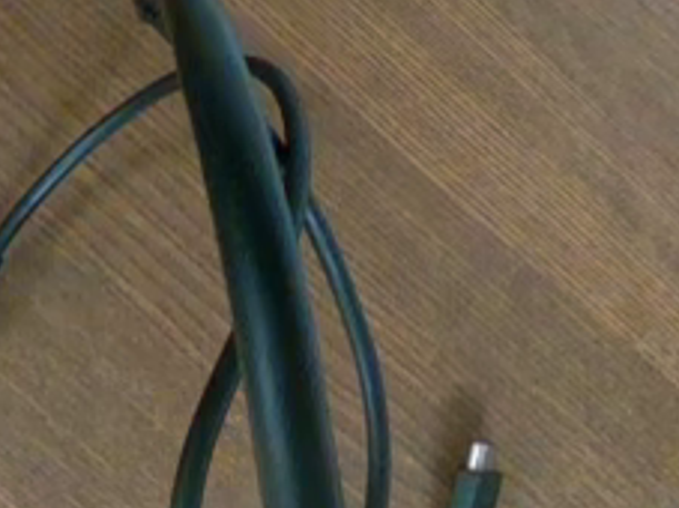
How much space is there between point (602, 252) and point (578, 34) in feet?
0.274

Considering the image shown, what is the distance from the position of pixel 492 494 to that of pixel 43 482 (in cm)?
15.3

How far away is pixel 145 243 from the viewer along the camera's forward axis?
33.5 centimetres

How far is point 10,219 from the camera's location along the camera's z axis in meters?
0.327

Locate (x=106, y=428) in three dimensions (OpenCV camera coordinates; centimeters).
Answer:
(-7.8, 5.9, 32.4)

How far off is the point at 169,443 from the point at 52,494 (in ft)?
0.135

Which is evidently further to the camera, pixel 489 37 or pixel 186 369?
pixel 489 37

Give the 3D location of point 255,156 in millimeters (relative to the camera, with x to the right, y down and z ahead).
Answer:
(-7, -8, 83)

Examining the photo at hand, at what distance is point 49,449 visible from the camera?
1.049 feet

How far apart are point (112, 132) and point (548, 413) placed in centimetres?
18.3

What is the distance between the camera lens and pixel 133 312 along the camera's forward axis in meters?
0.331

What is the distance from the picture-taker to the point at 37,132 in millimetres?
336

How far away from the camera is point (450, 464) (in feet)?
1.113

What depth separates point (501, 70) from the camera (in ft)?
1.198

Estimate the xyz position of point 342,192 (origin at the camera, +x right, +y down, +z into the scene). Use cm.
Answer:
(0.1, -2.1, 34.9)

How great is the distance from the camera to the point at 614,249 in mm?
361

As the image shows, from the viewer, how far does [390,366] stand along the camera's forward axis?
342 millimetres

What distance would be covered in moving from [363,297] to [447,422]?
0.175 ft

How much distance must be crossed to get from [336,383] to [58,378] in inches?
3.70

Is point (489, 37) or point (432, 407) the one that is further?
point (489, 37)
